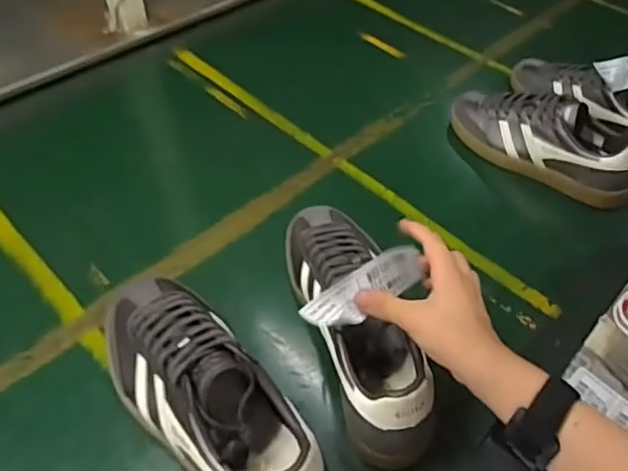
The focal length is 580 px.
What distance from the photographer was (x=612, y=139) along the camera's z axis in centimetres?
67.7

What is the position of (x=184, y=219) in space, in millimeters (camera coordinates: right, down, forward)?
(-255, -36, 1209)

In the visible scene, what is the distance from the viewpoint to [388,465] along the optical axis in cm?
50.1

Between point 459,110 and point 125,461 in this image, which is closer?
point 125,461

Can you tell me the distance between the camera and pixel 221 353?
47.0 cm

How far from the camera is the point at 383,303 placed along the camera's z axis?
473 millimetres

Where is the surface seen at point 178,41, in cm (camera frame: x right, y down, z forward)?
(-23.3, -34.2, 102.5)

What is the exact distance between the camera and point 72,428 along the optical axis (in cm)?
54.2

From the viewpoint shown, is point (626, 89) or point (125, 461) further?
point (626, 89)

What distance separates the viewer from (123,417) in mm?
547

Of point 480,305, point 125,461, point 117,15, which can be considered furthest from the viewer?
point 117,15

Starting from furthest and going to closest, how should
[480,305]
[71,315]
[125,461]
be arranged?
1. [71,315]
2. [125,461]
3. [480,305]

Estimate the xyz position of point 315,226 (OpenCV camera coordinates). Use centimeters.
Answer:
(0.4, -1.1, 61.6)

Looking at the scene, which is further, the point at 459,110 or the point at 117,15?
the point at 117,15

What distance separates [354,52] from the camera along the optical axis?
3.614 feet

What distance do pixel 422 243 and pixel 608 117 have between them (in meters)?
0.394

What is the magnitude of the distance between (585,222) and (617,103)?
163 mm

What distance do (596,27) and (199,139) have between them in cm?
77.3

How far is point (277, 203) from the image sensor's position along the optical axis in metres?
0.712

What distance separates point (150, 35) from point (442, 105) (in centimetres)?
48.2

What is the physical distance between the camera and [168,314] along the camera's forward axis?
21.14 inches

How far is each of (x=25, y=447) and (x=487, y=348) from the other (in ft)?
1.280

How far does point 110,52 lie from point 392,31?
49.7cm
